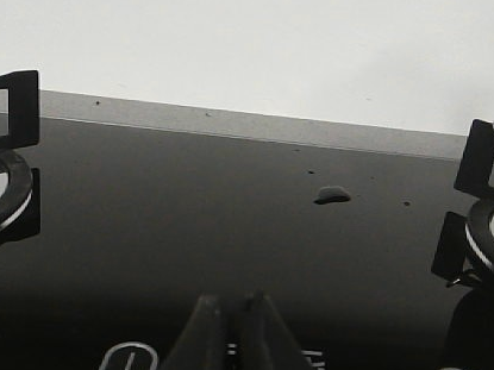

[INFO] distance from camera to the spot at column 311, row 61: 55.3 cm
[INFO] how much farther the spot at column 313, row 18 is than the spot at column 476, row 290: 22.3 cm
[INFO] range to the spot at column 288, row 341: 9.4 cm
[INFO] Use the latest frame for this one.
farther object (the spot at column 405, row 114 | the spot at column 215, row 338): The spot at column 405, row 114
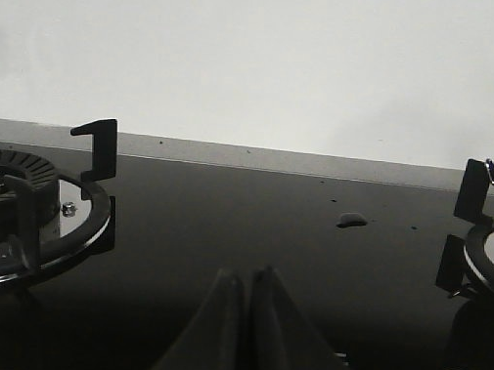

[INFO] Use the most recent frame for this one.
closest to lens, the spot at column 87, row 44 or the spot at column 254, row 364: The spot at column 254, row 364
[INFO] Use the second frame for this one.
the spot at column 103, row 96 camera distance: 55.8 cm
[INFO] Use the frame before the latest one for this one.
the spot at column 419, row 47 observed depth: 55.0 cm
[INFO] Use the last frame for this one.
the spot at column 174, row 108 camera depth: 56.2 cm
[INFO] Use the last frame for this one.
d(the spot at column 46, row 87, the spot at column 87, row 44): 7.2 cm
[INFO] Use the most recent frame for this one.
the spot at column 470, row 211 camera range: 39.5 cm
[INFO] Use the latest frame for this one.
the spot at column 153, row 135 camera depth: 57.6 cm
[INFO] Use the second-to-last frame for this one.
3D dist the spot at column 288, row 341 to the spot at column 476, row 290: 24.8 cm
